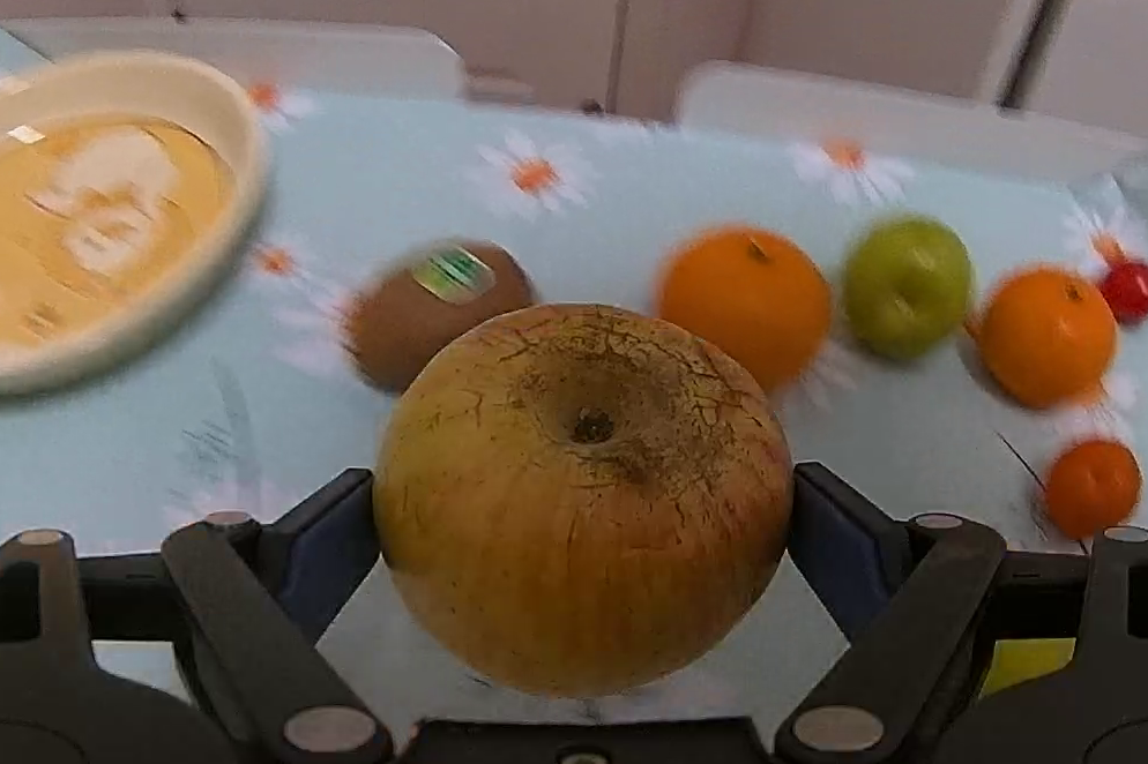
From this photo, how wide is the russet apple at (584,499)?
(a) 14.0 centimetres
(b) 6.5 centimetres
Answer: (b) 6.5 centimetres
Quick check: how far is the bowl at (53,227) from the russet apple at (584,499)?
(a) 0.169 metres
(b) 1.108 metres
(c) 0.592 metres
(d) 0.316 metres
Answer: (d) 0.316 metres
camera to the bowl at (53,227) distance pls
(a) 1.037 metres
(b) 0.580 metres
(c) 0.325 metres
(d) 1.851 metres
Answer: (c) 0.325 metres
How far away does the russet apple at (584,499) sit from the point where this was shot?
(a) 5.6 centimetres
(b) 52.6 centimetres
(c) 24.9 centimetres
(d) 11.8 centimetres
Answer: (d) 11.8 centimetres
